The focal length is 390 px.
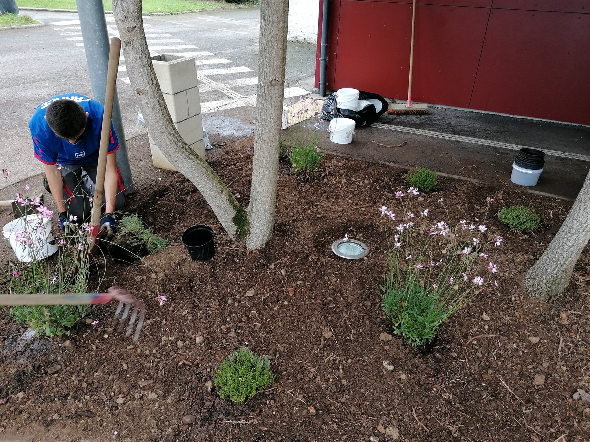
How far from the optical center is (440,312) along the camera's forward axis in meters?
2.48

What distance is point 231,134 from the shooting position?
570 centimetres

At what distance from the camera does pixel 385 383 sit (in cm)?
226

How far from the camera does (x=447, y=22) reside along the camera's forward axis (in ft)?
20.4

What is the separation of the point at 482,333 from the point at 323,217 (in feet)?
5.32

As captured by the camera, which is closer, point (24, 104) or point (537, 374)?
point (537, 374)

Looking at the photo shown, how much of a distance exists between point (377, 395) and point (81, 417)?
158 cm

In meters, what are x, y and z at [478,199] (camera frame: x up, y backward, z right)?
(0.22, -3.96, 1.84)

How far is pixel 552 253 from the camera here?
261 centimetres

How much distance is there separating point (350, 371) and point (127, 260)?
74.9 inches

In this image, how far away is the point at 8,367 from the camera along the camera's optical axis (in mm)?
2275

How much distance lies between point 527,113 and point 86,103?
251 inches

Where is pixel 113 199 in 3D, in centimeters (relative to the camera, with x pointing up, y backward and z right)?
(18, -320, -148)

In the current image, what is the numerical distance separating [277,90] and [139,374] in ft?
6.31

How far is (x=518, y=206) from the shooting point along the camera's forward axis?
12.0ft

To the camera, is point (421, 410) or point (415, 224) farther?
point (415, 224)

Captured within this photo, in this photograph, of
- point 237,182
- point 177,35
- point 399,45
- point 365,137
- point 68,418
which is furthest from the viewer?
point 177,35

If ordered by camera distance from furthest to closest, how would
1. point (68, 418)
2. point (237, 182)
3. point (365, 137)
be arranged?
point (365, 137), point (237, 182), point (68, 418)

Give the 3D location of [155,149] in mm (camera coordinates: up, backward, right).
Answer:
(810, -4457, -1580)

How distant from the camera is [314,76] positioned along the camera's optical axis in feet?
28.9

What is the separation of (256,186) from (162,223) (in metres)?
1.21

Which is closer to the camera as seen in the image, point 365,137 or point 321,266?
point 321,266

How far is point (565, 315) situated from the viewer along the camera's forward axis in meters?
2.61
